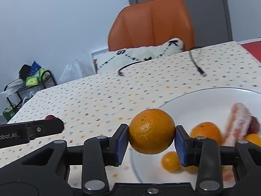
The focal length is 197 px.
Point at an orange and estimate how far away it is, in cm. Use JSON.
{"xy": [151, 131], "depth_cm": 12.1}
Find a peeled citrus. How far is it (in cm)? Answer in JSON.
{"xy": [238, 124], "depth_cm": 21.9}
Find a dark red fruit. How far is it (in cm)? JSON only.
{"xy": [255, 124], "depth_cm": 22.8}
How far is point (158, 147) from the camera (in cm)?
12.1
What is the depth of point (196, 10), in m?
1.700
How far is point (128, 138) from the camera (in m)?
0.126
